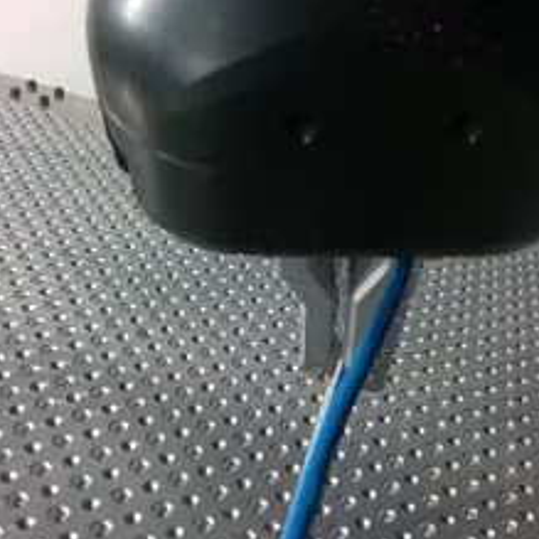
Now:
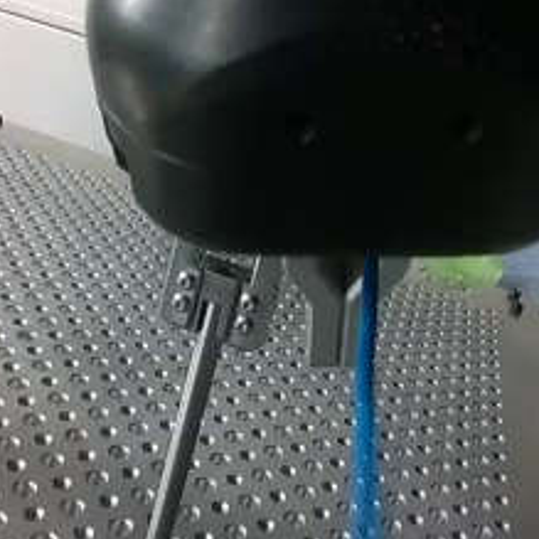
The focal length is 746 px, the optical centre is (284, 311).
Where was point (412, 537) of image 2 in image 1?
[485, 494]
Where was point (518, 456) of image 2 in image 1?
out of view
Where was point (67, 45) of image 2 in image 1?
out of view
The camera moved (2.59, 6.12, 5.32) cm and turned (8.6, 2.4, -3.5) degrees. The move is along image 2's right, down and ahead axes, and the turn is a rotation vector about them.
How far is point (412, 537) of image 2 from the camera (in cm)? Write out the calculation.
Same point in image 1: (485, 494)
Lens distortion: small
With the camera's turn undone = (485, 494) rotated by (-8.6, -2.4, 3.5) degrees = (446, 627)
Disparity in y = 627 - 537 = 90 px
Pixels from centre = 627 - 311 = 316 px
Depth = (focal length * move down - pixels from centre * move ahead) / disparity = (746 * 6.12 - 316 * 5.32) / 90 = (4565.52 - 1681.12) / 90 = 2884.4 / 90 = 32.0 cm
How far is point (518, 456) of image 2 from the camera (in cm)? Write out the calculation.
Same point in image 1: out of view, so can't triangulate
Estimated depth: about 40.7 cm
